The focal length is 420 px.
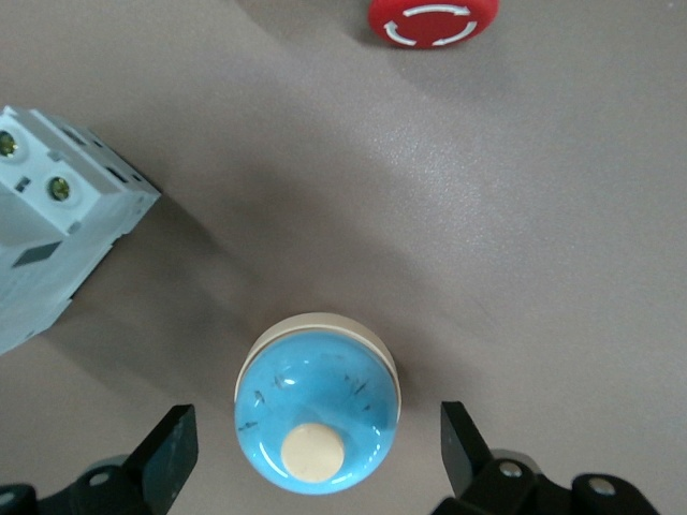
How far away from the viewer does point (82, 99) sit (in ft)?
0.483

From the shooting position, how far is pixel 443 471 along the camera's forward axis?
17.6cm

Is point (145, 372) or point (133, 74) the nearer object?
point (133, 74)

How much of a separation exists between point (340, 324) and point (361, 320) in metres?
0.011

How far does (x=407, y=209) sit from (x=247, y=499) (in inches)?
5.58

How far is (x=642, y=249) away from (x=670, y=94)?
5.6cm

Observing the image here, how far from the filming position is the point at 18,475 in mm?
177

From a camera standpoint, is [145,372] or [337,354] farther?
[145,372]

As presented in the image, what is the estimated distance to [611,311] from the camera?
0.533ft

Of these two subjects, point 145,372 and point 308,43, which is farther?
point 145,372

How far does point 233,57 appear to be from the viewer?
0.475 feet

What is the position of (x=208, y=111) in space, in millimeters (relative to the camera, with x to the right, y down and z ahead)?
(-49, -53, 148)

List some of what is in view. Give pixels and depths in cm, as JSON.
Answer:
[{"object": "blue bell", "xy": [317, 414], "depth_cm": 13.1}]

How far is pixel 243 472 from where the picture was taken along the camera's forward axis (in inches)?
6.97

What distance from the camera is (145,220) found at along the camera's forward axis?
15.6 cm

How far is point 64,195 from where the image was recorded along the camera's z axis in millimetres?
114

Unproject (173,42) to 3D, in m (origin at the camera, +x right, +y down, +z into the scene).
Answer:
(-0.060, -0.076, 0.144)

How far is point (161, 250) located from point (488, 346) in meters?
0.133
